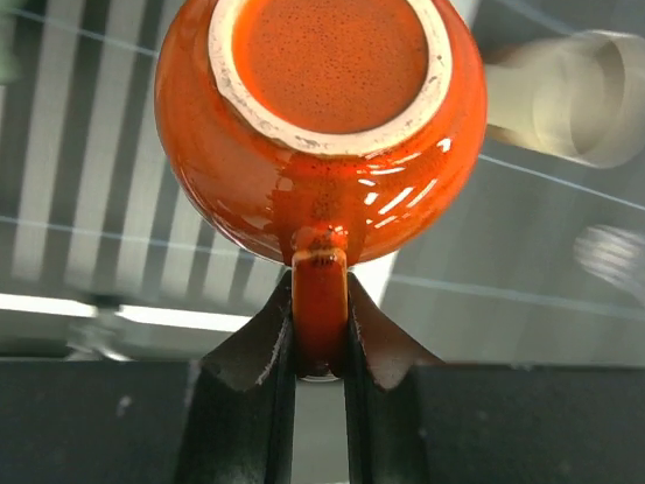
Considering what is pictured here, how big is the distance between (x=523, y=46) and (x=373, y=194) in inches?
10.67

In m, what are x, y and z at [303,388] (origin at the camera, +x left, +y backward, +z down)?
(0.014, -0.360, 0.115)

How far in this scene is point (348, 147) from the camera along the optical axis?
0.303ft

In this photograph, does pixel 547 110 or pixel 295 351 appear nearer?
pixel 295 351

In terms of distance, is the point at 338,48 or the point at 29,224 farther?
the point at 29,224

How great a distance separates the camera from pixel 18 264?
0.261m

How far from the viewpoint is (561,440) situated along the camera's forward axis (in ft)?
0.104

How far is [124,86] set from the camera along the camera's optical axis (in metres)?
0.252

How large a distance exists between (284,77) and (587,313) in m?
0.469

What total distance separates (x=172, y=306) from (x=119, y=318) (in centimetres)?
8.2

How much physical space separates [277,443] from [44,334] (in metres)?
0.266

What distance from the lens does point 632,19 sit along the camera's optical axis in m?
0.363

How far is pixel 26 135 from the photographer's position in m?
0.243

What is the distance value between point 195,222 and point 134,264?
45 millimetres

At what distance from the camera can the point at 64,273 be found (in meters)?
0.272

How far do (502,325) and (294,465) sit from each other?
0.723ft

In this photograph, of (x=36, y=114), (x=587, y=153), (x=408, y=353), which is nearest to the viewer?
(x=408, y=353)

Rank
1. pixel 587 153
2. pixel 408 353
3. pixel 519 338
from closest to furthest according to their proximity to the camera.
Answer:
1. pixel 408 353
2. pixel 587 153
3. pixel 519 338

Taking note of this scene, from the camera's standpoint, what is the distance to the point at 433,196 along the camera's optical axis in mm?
113

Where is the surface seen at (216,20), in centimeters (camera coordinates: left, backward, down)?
(2.3, -9.6, -4.7)

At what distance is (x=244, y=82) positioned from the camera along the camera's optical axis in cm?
9.6

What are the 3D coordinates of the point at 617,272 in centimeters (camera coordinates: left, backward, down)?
(-29.9, -45.5, 3.1)

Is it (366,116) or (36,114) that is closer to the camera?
(366,116)
